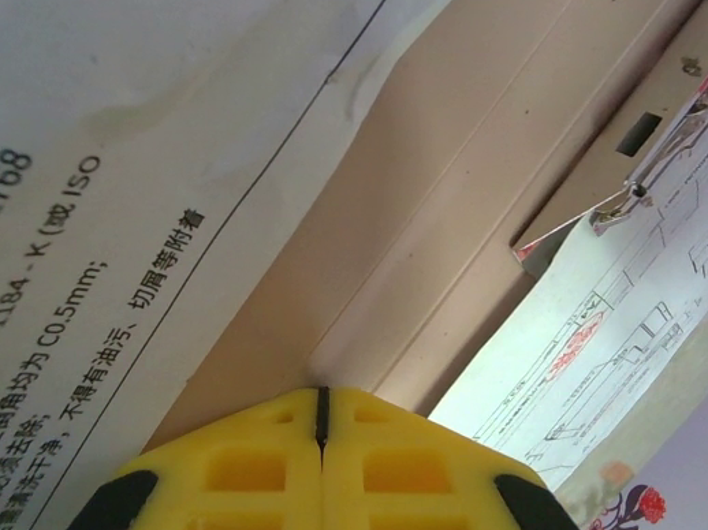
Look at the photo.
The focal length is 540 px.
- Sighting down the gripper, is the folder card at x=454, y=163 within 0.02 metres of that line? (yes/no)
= no
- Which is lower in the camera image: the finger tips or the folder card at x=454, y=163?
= the finger tips
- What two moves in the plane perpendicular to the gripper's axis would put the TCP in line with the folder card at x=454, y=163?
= 0.020 metres right, then 0.039 metres up
